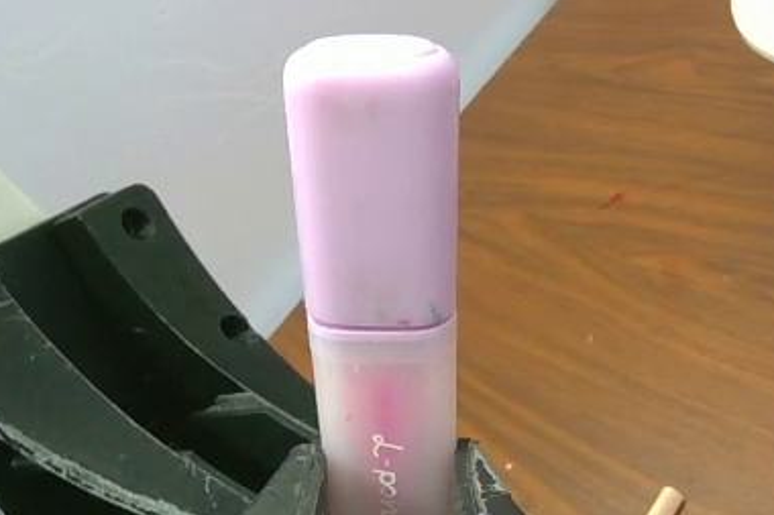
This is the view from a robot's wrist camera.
From the wrist camera view, how far is the lilac cap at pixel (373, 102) from the fingertips? In millimetres, please. Tell me briefly. -> Distance from the fingertips to the lilac cap: 69 mm.
